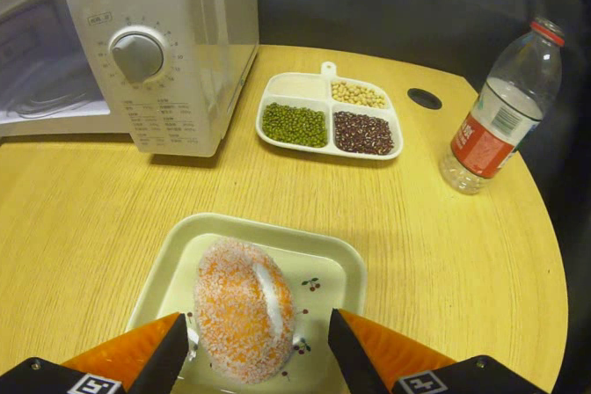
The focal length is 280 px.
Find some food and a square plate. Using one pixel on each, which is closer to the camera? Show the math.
Food: pixel (292, 125), depth ≈ 28.6 cm
Square plate: pixel (319, 261), depth ≈ 21.0 cm
Depths: 21.0 < 28.6
Answer: square plate
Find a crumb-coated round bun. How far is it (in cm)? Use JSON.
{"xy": [241, 336], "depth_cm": 14.1}
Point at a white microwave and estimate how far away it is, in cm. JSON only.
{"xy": [108, 47], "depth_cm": 14.9}
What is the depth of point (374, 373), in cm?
8.2
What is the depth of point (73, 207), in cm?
24.2
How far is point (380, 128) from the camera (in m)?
0.277
